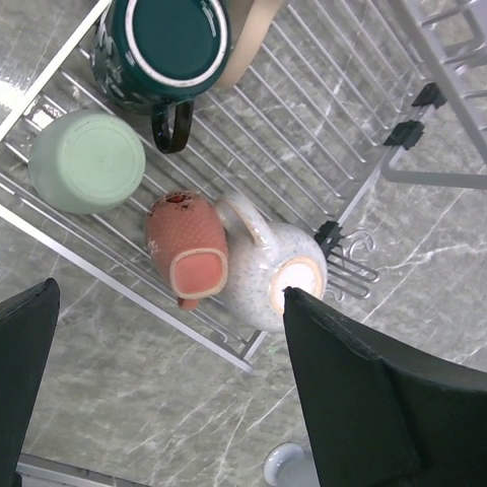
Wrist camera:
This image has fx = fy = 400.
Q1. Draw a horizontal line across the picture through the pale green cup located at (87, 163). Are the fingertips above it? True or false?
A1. False.

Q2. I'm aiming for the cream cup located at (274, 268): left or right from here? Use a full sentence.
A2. The cream cup located at (274, 268) lies to the gripper's right.

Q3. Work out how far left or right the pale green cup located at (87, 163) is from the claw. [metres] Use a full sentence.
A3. The lateral move that lines the hand up with the pale green cup located at (87, 163) is 0.052 metres to the left.

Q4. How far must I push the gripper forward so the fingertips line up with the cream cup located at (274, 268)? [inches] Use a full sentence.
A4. The cream cup located at (274, 268) lies ahead of the gripper tips, along the gripper axis, by 4.2 inches.

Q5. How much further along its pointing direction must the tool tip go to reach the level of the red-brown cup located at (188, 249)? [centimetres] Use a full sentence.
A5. To be level with the red-brown cup located at (188, 249), the gripper must still advance 9.7 centimetres.

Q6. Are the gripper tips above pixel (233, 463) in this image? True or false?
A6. True.

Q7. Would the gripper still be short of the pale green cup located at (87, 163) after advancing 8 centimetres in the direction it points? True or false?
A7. true

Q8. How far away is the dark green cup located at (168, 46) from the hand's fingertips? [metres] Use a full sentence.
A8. Measured at the fingertips, my distance to the dark green cup located at (168, 46) is 0.180 metres.

